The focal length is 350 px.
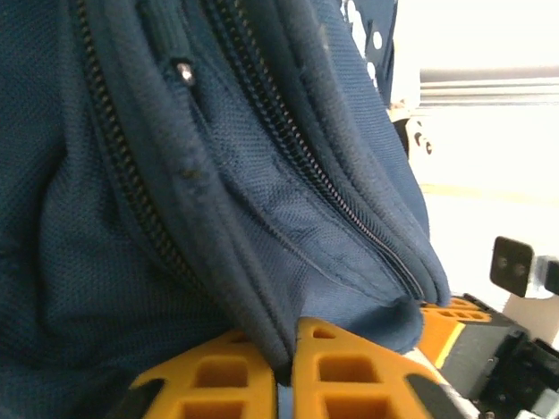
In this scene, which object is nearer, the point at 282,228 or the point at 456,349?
the point at 282,228

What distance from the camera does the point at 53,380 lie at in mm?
72

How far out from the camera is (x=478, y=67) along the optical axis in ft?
2.58

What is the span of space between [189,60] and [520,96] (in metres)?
0.92

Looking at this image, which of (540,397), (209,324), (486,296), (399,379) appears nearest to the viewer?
(399,379)

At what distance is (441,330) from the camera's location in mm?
225

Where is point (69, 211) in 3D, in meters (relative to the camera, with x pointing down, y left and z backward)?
(0.000, 0.039, -0.064)

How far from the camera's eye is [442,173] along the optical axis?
80.1cm

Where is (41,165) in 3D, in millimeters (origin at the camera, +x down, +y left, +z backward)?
(-8, 44, -64)

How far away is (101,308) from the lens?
0.07 m

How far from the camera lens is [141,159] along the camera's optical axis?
0.207ft

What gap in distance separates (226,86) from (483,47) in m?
0.85

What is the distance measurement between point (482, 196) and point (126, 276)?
2.708 ft

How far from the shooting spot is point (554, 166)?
705 mm

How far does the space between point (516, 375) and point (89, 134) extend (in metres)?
0.28

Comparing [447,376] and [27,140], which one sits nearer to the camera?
[27,140]

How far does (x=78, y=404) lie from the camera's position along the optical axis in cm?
7.2

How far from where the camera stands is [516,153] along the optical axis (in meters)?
0.74

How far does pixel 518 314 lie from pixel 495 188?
58.5cm

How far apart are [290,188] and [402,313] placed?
0.223 ft

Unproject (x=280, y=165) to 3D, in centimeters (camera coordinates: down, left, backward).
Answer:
(-1.0, 0.0, -8.2)

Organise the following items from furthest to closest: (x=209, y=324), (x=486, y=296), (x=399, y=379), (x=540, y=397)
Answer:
(x=486, y=296), (x=540, y=397), (x=209, y=324), (x=399, y=379)

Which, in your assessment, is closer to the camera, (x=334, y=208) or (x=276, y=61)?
(x=276, y=61)
